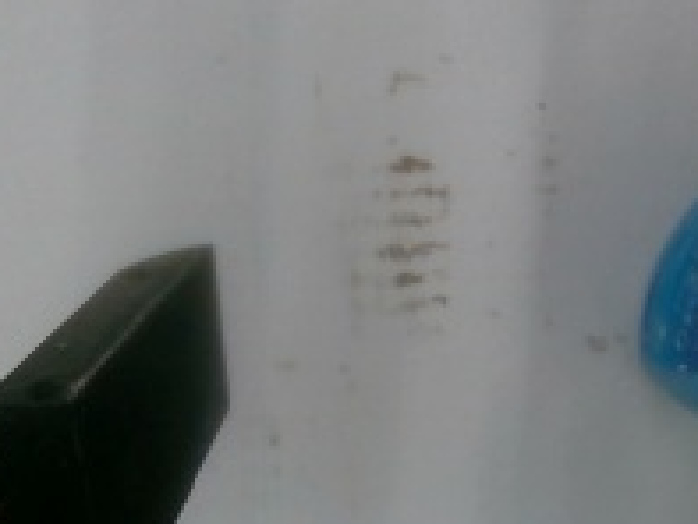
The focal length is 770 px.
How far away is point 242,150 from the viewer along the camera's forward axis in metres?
0.312

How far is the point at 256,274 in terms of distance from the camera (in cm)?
31.5

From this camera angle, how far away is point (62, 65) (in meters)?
0.319

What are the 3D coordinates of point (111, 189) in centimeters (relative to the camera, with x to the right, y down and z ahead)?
(-9.5, -2.9, 32.0)

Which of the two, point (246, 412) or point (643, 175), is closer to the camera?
point (643, 175)

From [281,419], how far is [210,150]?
0.369 ft

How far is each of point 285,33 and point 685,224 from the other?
17.1cm

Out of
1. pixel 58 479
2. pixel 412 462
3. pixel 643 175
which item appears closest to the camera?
pixel 58 479

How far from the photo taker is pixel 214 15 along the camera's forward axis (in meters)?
0.310

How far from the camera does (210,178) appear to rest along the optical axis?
315 mm

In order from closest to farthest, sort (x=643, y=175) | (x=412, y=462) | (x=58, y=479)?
1. (x=58, y=479)
2. (x=643, y=175)
3. (x=412, y=462)

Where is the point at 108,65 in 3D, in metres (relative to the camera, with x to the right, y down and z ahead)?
(-0.095, -0.078, 0.317)

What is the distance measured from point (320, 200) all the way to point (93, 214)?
0.303 ft

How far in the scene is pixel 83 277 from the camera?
324 millimetres

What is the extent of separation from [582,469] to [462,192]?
0.122 meters

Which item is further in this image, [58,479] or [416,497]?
[416,497]

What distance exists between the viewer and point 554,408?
30.4 cm

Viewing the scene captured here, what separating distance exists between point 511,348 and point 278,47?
0.151 meters

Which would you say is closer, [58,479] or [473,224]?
[58,479]

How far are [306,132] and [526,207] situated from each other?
0.301ft

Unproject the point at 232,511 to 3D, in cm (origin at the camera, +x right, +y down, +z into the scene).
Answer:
(-4.8, 10.4, 32.4)

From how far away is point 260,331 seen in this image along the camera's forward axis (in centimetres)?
31.7

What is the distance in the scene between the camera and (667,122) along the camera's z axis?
11.42 inches
